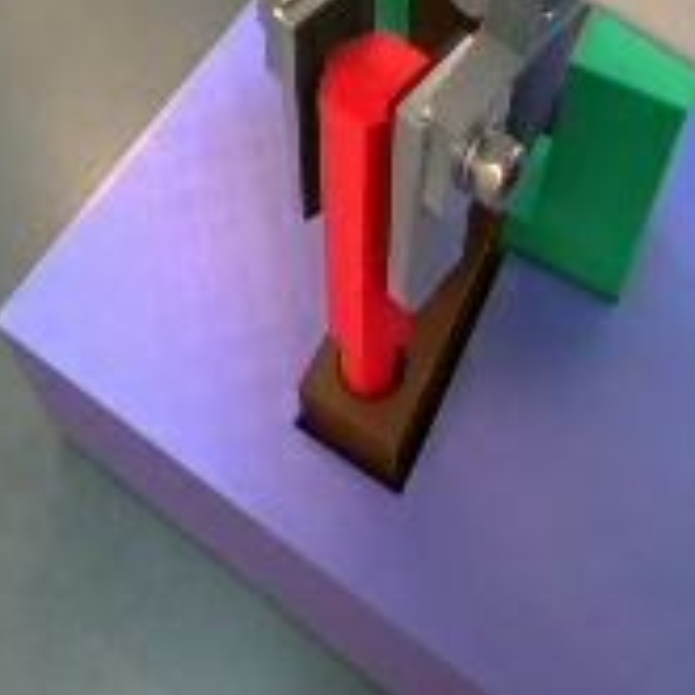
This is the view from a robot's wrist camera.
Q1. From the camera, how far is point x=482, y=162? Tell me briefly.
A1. 4.5 in from the camera.

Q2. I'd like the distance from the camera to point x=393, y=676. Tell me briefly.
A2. Somewhere near 7.4 in.

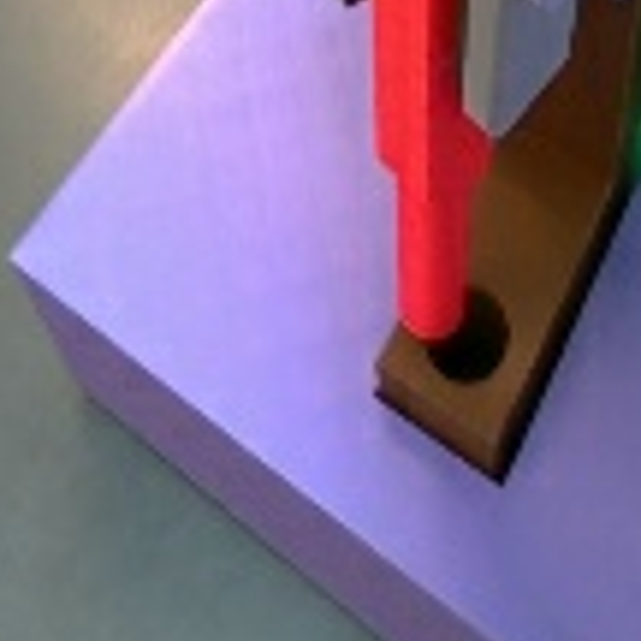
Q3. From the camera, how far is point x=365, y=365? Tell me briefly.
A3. 8.6 in from the camera.

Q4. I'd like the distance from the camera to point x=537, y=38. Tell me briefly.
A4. Somewhere near 5.4 in.

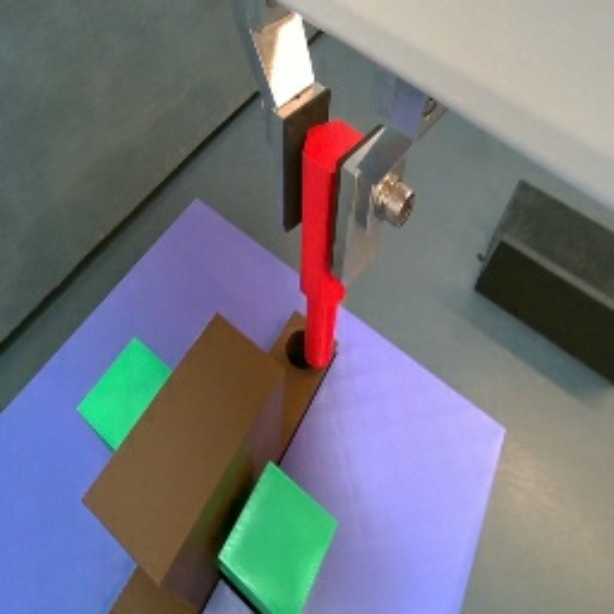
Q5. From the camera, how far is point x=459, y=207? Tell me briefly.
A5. 14.5 in from the camera.

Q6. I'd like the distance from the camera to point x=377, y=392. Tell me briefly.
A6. Somewhere near 8.5 in.

